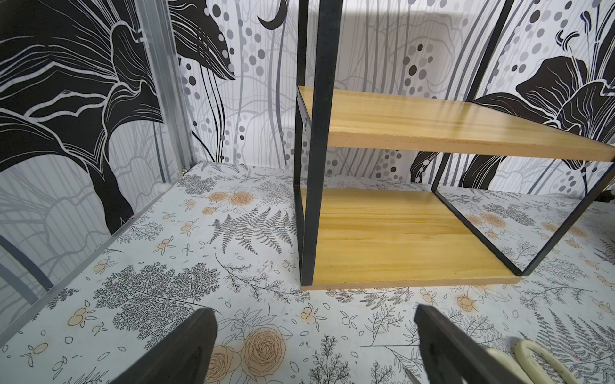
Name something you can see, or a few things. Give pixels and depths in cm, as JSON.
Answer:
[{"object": "shelf", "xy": [399, 120], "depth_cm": 21.0}]

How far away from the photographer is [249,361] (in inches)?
7.42

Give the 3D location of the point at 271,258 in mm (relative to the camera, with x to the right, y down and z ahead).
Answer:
(-51, 79, 282)

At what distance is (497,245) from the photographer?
350mm

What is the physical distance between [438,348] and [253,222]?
0.945ft

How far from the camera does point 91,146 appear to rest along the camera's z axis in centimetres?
31.4

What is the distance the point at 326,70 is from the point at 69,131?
0.358 m

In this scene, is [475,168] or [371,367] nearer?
[371,367]

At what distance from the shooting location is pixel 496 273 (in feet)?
0.937

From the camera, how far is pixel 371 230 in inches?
12.96

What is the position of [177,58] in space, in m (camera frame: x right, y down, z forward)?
(-0.262, -0.248, 0.424)

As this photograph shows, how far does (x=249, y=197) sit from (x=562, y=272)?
0.491 metres

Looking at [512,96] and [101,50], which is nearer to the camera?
[101,50]

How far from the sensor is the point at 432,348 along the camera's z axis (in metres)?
0.080

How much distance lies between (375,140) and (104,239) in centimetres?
42.6

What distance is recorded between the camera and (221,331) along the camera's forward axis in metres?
0.205

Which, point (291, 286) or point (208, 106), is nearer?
point (291, 286)

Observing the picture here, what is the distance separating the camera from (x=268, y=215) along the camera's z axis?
0.351 m
